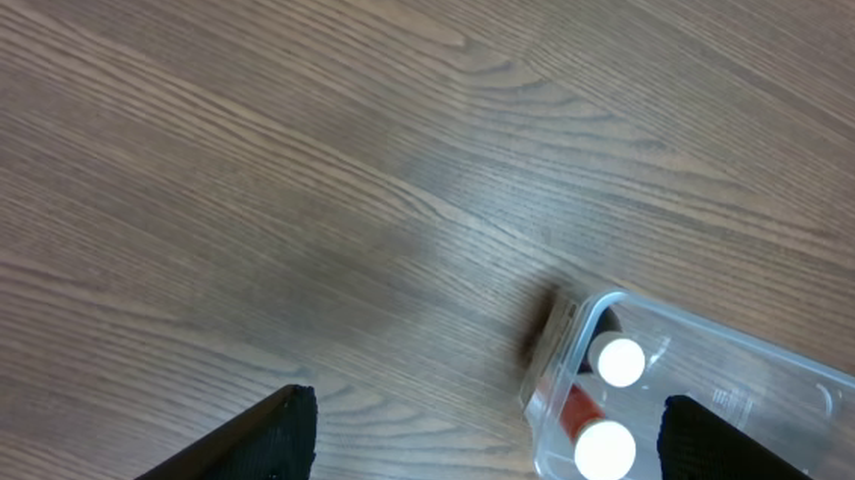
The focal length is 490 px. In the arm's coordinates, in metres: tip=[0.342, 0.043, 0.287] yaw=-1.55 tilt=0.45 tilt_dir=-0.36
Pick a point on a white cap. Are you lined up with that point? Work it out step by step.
White cap: pixel (607, 442)
Spot straight below the gripper: (418, 266)
Offset right in the picture ≈ 0.097 m
Offset up in the picture ≈ -0.084 m
Picture right, in the arm's axes = (cos(yaw), sin(yaw)) = (cos(-1.55), sin(-1.55)) = (0.021, -1.000)
Picture up, in the arm's axes = (-sin(yaw), cos(yaw)) = (1.000, 0.021)
Move = offset right × picture right + offset up × picture up = 0.097 × (0.021, -1.000) + (-0.084) × (1.000, 0.021) = (-0.082, -0.099) m
Target = tip + move = (0.342, 0.043) + (-0.082, -0.099) = (0.260, -0.056) m
Distance to move = √((-0.082)² + (-0.099)²) = 0.129 m
Lined up (within 0.02 m)? 0.129 ≥ 0.02, so no
